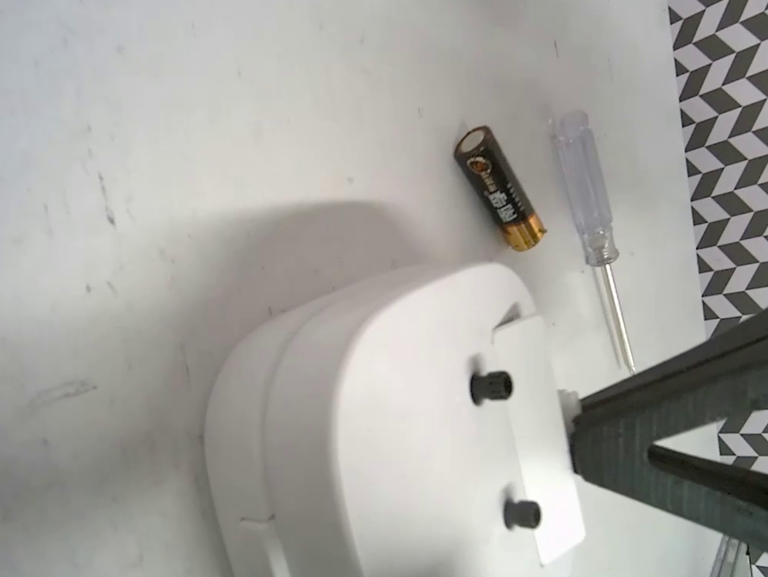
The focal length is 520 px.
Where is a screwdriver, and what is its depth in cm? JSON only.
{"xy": [573, 138], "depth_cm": 26.8}
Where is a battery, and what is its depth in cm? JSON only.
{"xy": [480, 158], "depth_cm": 19.0}
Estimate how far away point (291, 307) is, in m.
0.129
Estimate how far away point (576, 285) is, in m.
0.279
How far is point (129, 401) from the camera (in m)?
0.097
